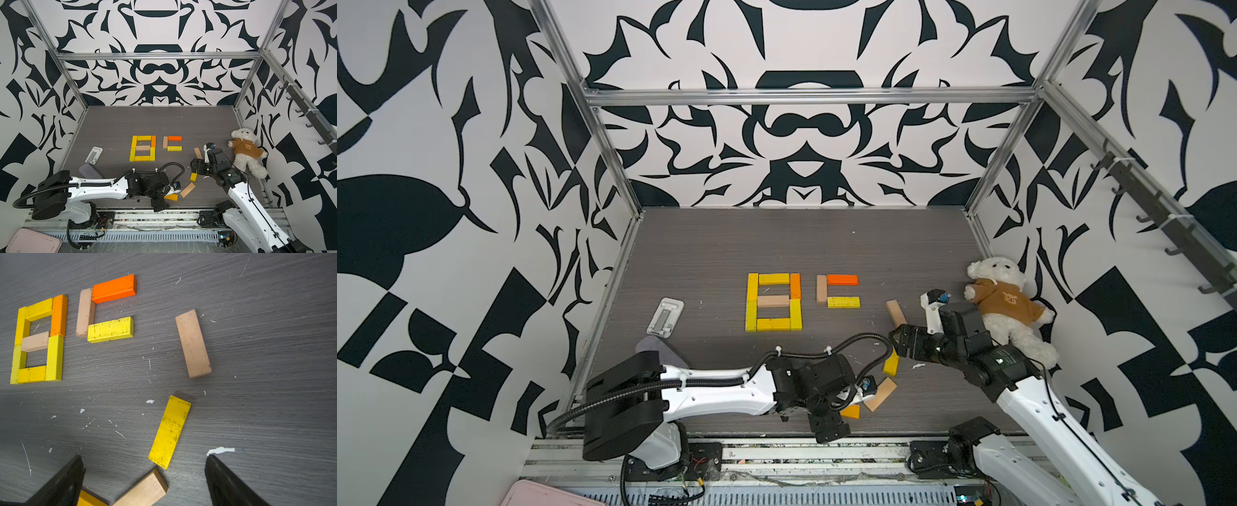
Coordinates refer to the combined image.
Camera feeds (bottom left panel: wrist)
Relative to the jaws, the side-to-side position of the yellow block at 169,431 is 0.029 m to the right.
The fingertips would draw even with the yellow block at 169,431 after a forward move of 0.084 m.
